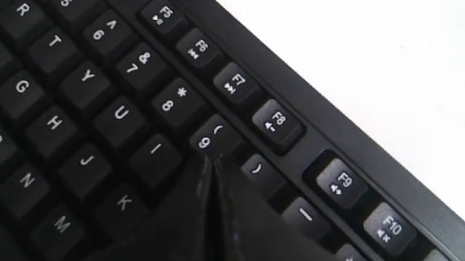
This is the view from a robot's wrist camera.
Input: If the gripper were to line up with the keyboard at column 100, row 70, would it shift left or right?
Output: left
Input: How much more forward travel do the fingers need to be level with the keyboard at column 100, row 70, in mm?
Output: approx. 37 millimeters
